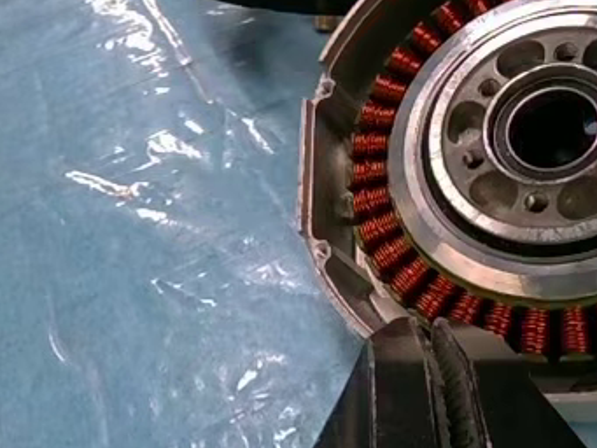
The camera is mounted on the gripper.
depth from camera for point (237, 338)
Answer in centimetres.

14.2 cm

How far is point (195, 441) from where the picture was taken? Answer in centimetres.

12.8 cm

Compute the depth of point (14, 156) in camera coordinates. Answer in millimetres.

202 mm

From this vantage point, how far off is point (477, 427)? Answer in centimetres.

6.8 cm

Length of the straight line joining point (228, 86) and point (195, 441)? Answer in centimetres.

11.4 cm

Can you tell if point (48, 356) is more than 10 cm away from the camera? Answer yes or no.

yes

